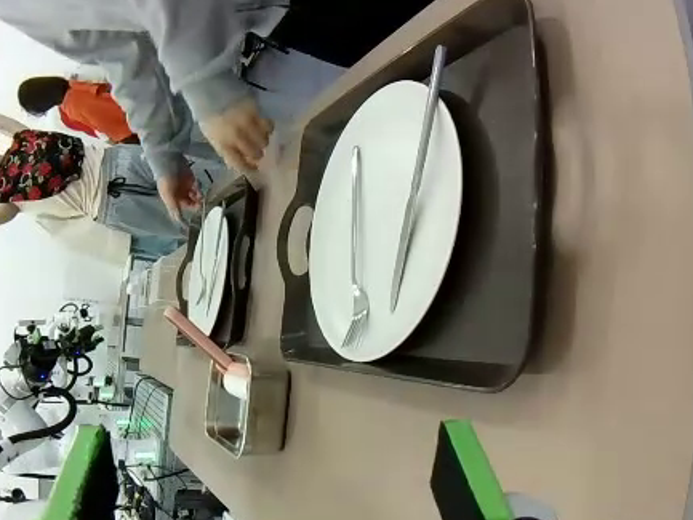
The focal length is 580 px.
Q: I wonder if the spot at pixel column 348, row 375 is further away from the camera than the spot at pixel column 10, row 372. Return a boolean.
A: False
Q: Estimate depth: the spot at pixel column 26, row 295.
A: 427.5 cm
Q: the depth at the spot at pixel column 317, row 228?
A: 63.4 cm
Q: What's the z-distance of the spot at pixel column 197, row 423 from the camera?
A: 103.3 cm
Q: What distance separates the spot at pixel column 348, row 375 from the spot at pixel column 496, row 293?
A: 21.9 cm
Q: How far away does the spot at pixel column 496, row 293 sit from the point where this was shot?
A: 40.1 cm
Q: If you measured straight from the spot at pixel column 597, row 76 to the spot at pixel column 197, row 423 with a ruler, what would you get?
A: 92.4 cm
Q: I need the actual distance from the spot at pixel column 317, row 228 to the spot at pixel column 26, row 295, not the on-screen one.
A: 448.2 cm
